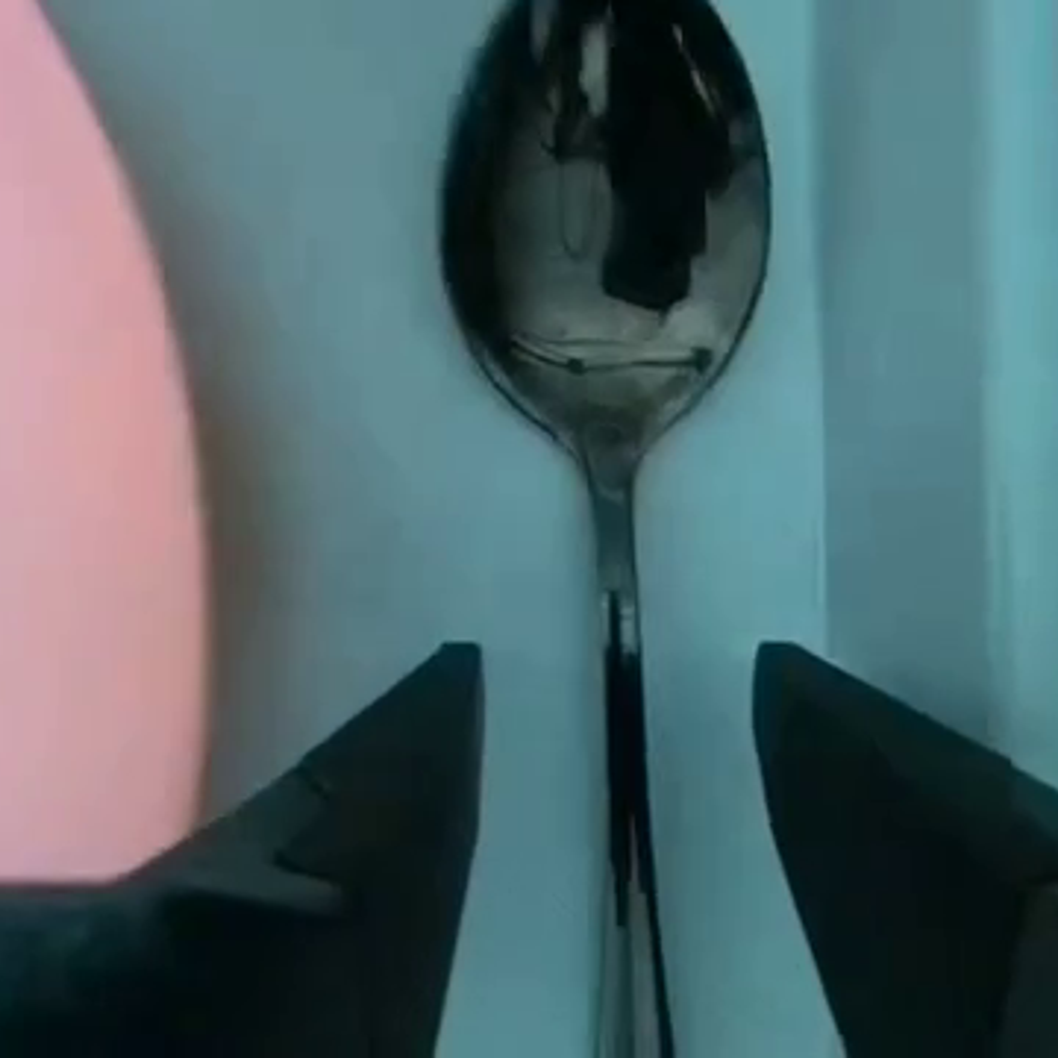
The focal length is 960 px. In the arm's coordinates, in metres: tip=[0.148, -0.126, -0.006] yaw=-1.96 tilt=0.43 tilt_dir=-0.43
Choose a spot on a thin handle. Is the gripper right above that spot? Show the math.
Thin handle: pixel (612, 636)
Spot straight below the gripper: (624, 688)
Error right in the picture ≈ -0.001 m
Error up in the picture ≈ 0.006 m
Picture right, in the arm's axes = (cos(yaw), sin(yaw)) = (cos(-1.96), sin(-1.96)) = (-0.379, -0.925)
Picture up, in the arm's axes = (-sin(yaw), cos(yaw)) = (0.925, -0.379)
Move = error right * picture right + error up * picture up = -0.001 * (-0.379, -0.925) + 0.006 * (0.925, -0.379) = (0.006, -0.001) m
Target = tip + move = (0.148, -0.126) + (0.006, -0.001) = (0.154, -0.127) m
Distance to move = sqrt(0.006^2 + (-0.001)^2) = 0.006 m
Lined up (within 0.02 m)? 0.006 < 0.02, so yes
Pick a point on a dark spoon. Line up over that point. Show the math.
Dark spoon: pixel (609, 204)
Spot straight below the gripper: (624, 688)
Error right in the picture ≈ -0.002 m
Error up in the picture ≈ 0.058 m
Picture right, in the arm's axes = (cos(yaw), sin(yaw)) = (cos(-1.96), sin(-1.96)) = (-0.379, -0.925)
Picture up, in the arm's axes = (-sin(yaw), cos(yaw)) = (0.925, -0.379)
Move = error right * picture right + error up * picture up = -0.002 * (-0.379, -0.925) + 0.058 * (0.925, -0.379) = (0.054, -0.020) m
Target = tip + move = (0.148, -0.126) + (0.054, -0.020) = (0.202, -0.146) m
Distance to move = sqrt(0.054^2 + (-0.020)^2) = 0.058 m
Already lined up (within 0.02 m)? 0.058 >= 0.02, so no
